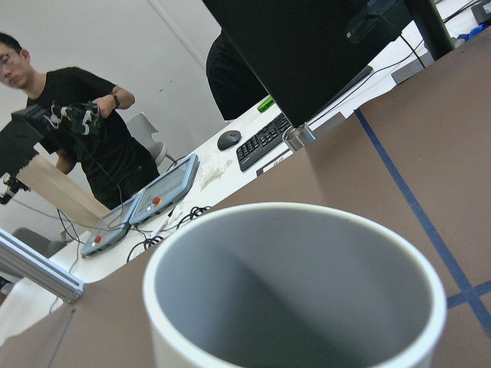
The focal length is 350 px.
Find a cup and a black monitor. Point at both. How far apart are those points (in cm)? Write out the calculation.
Cup: pixel (259, 285), depth ≈ 14.7 cm
Black monitor: pixel (304, 47), depth ≈ 62.3 cm
Gap across the image ≈ 29.6 cm
Depth gap = 62.3 − 14.7 = 47.6 cm
Straight-line distance = √(gap across the image² + depth gap²) = √(29.6² + 47.6²) = 56.1 cm
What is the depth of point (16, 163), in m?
1.40
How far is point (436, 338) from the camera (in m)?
0.09
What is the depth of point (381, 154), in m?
0.52
